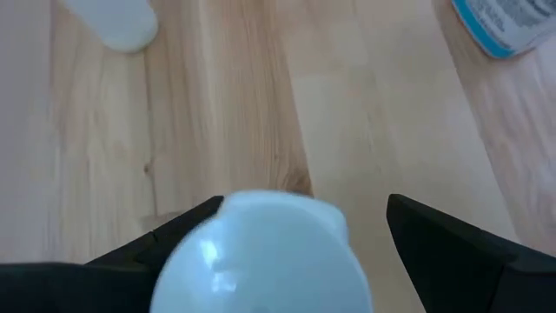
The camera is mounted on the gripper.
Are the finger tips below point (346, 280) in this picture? no
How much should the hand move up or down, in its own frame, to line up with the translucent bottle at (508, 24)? up by 70 mm
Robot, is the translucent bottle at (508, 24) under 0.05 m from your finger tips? no
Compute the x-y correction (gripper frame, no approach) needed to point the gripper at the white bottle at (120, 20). left by 86 mm / up by 72 mm
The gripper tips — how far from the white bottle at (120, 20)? ~123 mm
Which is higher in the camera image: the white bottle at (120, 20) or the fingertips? the white bottle at (120, 20)
